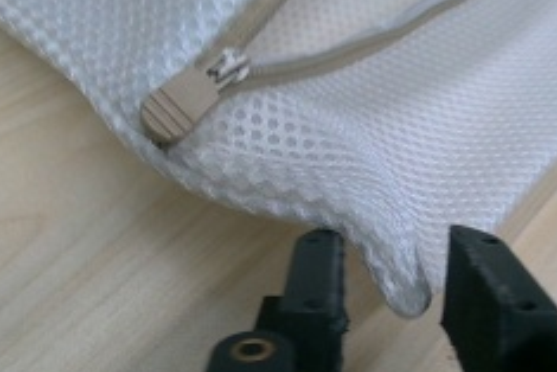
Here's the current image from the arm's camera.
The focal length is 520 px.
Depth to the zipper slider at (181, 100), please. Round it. About 12cm.
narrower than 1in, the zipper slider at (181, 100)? Yes.
